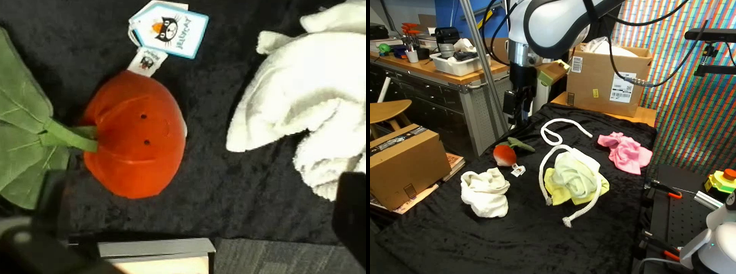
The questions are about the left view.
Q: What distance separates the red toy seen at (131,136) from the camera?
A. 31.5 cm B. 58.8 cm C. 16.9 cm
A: A.
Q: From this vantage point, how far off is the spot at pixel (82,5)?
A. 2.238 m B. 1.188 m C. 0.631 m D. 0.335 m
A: D.
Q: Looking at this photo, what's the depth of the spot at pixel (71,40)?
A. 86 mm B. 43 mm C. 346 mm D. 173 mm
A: C.
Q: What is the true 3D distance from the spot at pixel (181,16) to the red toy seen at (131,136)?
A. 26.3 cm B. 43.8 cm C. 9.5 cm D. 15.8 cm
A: C.
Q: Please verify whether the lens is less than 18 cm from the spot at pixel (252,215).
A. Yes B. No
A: B.
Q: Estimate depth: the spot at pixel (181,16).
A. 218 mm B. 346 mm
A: B.
